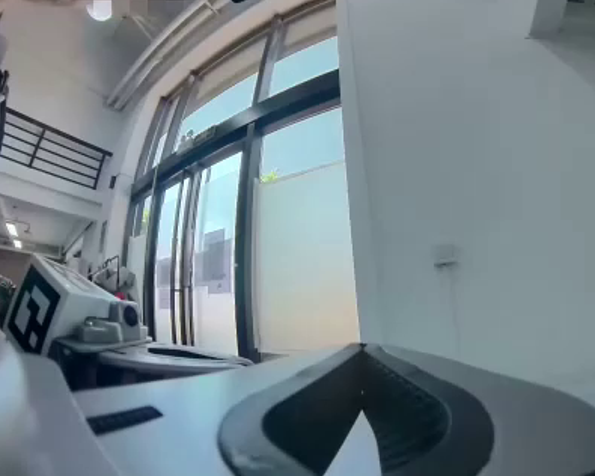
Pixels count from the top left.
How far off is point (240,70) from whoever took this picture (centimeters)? ~258.5 cm
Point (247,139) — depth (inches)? ~76.2 in
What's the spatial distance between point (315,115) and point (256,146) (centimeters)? ~55.8 cm
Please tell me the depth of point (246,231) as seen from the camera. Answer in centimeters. ~175.1 cm
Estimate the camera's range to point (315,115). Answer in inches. ~66.6 in
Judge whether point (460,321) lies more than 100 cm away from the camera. no
